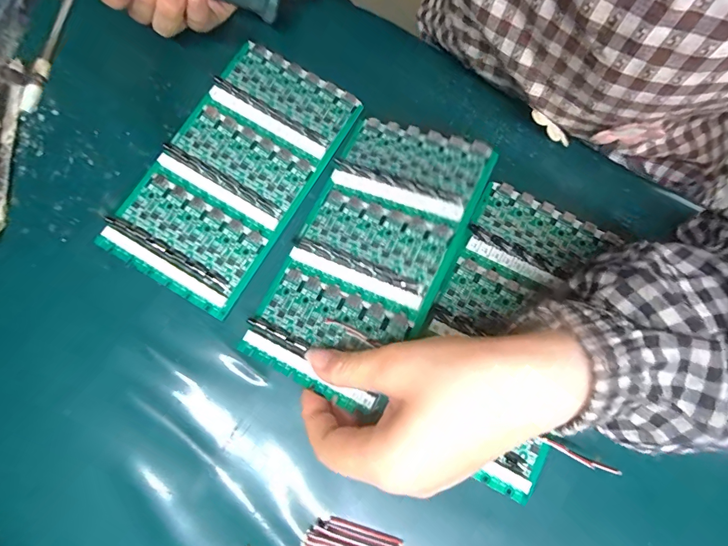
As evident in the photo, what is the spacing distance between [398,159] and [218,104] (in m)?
0.14

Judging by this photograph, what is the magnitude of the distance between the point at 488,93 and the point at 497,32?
0.229ft

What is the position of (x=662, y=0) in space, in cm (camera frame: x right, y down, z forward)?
(12.7, -11.6, 16.4)

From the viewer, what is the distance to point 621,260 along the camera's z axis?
204mm

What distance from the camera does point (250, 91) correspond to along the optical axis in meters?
0.29

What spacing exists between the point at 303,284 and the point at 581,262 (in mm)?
195

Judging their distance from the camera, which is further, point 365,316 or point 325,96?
point 325,96

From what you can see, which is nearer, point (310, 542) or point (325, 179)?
point (310, 542)

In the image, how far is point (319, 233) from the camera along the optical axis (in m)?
0.27

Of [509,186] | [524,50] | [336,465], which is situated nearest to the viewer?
[336,465]

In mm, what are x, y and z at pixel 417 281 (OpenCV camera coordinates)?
(33, 5, 240)

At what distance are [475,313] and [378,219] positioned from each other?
0.301 ft

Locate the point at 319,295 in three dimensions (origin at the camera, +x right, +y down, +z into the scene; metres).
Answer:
(-0.029, 0.015, 0.255)

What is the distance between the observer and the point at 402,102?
0.963 feet

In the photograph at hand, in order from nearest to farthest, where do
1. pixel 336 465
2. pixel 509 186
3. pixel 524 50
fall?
pixel 336 465
pixel 524 50
pixel 509 186

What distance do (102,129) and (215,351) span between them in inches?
7.39

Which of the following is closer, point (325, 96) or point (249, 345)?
point (249, 345)

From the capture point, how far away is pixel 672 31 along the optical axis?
172 mm

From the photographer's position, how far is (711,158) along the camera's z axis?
0.935 feet

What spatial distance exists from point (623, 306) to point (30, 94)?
0.29m

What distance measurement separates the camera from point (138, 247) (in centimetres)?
26.3

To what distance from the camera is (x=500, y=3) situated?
0.22 meters

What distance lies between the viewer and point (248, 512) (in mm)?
238
